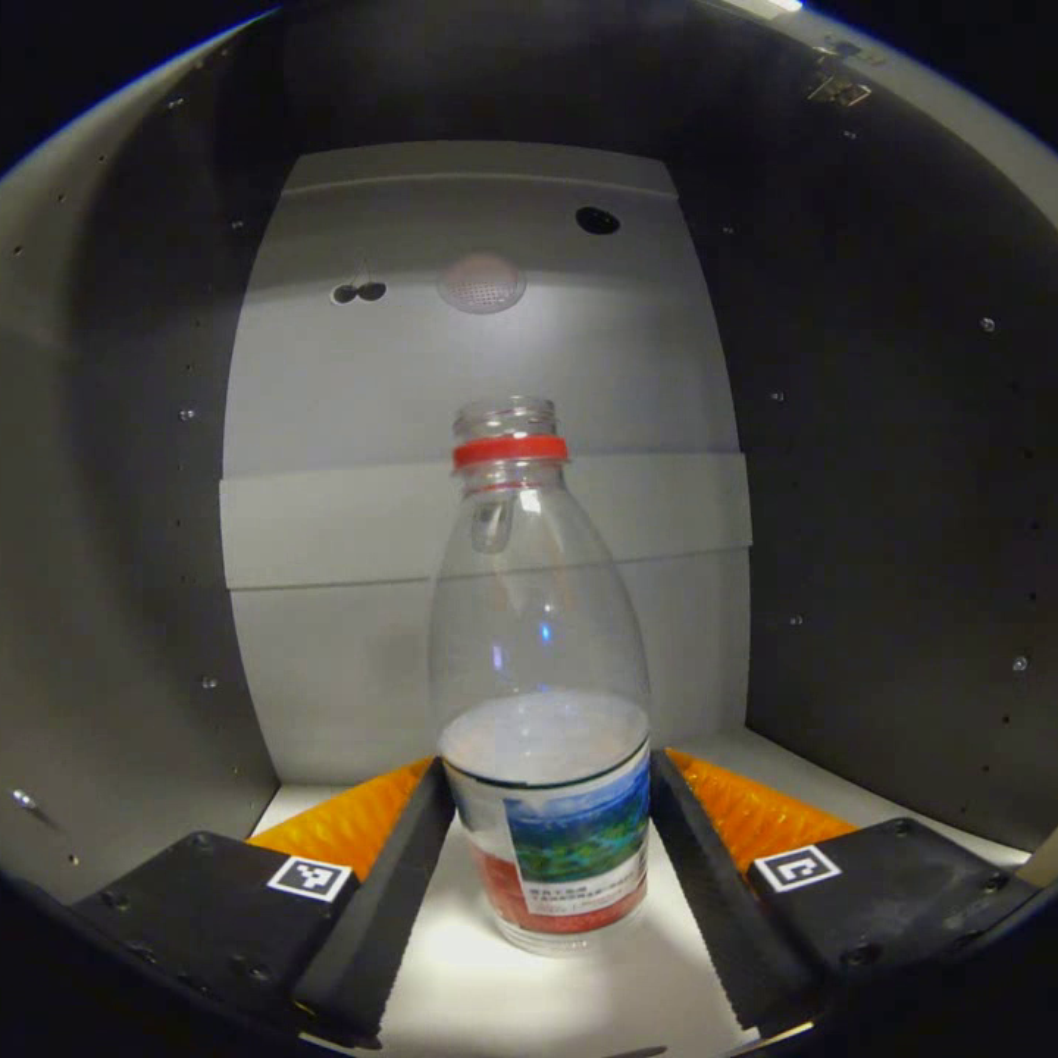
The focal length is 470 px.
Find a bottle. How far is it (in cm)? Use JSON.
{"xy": [538, 659], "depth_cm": 11.1}
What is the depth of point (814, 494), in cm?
25.3
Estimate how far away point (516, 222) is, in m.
0.299
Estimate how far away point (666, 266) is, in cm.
32.3
